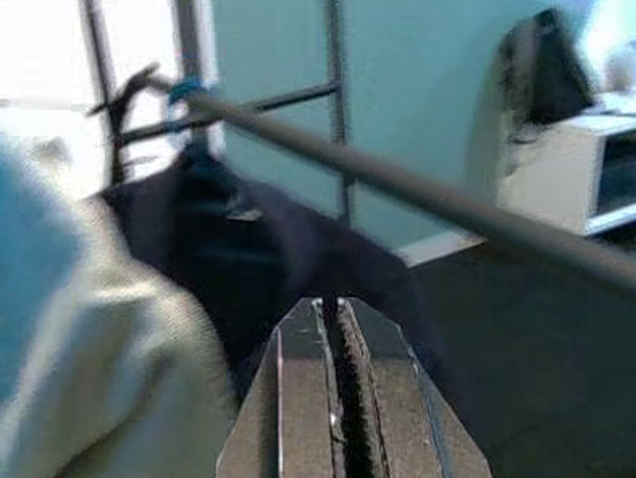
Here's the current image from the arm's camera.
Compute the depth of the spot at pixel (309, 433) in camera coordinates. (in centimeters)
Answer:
7.4cm
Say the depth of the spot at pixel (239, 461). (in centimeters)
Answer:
7.4cm
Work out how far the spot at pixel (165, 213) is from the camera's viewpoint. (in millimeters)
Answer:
525mm
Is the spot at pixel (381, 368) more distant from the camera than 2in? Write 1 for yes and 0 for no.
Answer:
1
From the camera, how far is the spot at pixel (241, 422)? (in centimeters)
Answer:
8.0cm
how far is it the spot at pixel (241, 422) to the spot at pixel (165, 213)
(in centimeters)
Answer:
46.3cm
